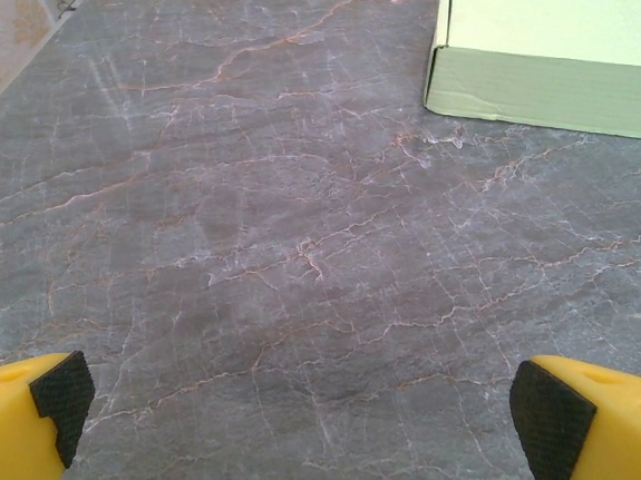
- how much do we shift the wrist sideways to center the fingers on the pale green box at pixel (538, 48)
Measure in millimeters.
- Right by 119 millimeters.
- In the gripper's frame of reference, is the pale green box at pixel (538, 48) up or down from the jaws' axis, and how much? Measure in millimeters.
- Up by 52 millimeters.
